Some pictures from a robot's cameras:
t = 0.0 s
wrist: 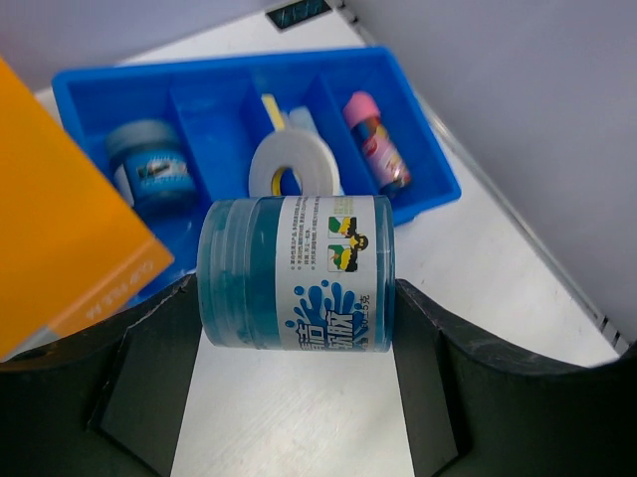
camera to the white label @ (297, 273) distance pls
The white label @ (297, 273) appears at a camera distance of 12.5 cm.
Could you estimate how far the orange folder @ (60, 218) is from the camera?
Seen from the camera, the orange folder @ (60, 218) lies at a depth of 25.4 cm.
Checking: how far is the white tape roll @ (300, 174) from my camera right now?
The camera depth at the white tape roll @ (300, 174) is 35.9 cm.
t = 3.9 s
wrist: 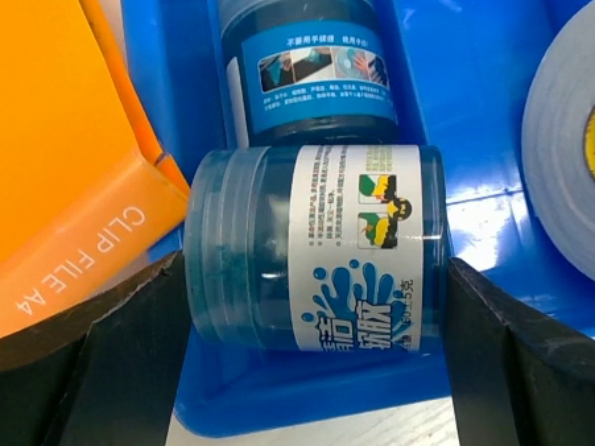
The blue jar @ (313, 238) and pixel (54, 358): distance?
Measured point to point, the blue jar @ (313, 238) and pixel (54, 358) are 6.5 cm apart.
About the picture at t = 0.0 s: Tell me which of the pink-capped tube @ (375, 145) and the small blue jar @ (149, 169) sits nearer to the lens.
The nearer to the camera, of the pink-capped tube @ (375, 145) and the small blue jar @ (149, 169), is the small blue jar.
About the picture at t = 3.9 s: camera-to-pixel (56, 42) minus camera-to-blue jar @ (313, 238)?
Along the depth axis, pixel (56, 42) lies beyond the blue jar @ (313, 238) by 3.3 cm.
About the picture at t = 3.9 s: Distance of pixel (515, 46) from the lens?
Pixel (515, 46) is at a depth of 23.3 cm.
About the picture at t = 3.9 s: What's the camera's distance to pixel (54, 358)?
In camera coordinates, pixel (54, 358) has a depth of 8.0 cm.
